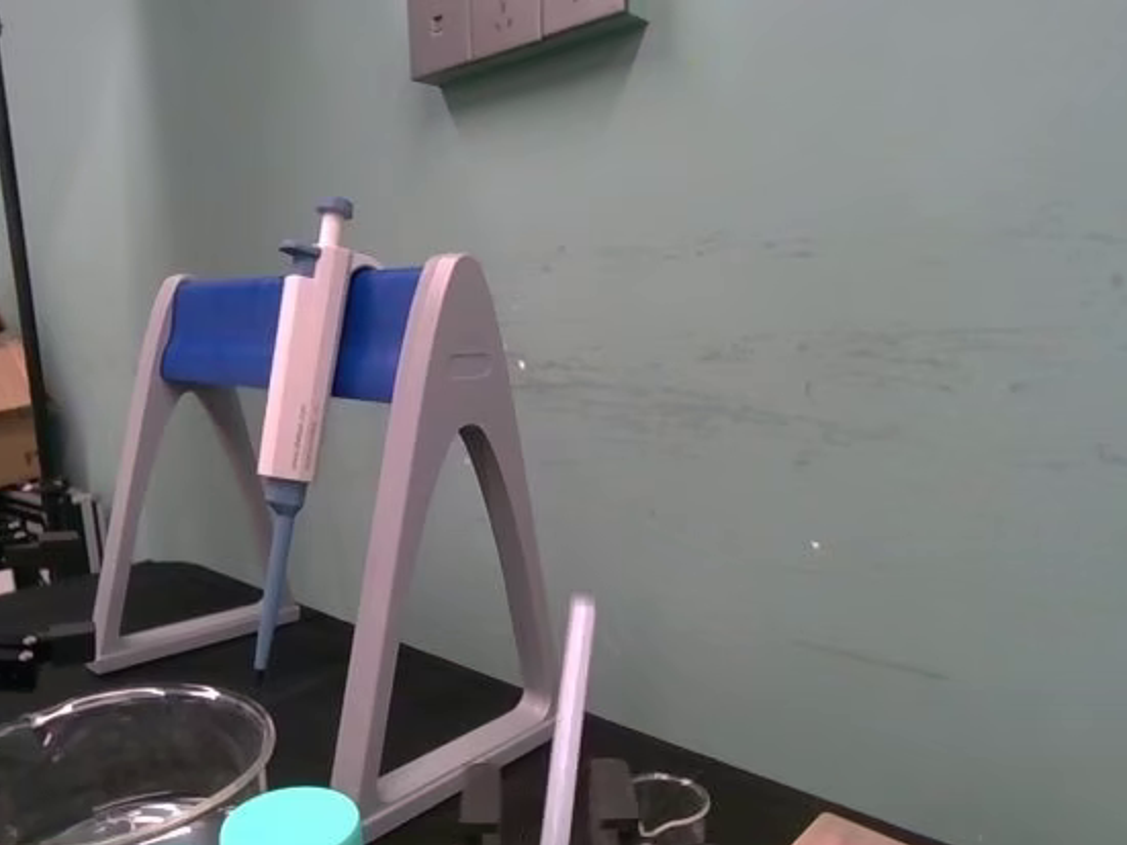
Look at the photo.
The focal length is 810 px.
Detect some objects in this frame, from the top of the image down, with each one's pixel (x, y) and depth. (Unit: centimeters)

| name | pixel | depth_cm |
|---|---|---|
| white micropipette | [316, 291] | 40.1 |
| pipette stand | [426, 342] | 36.7 |

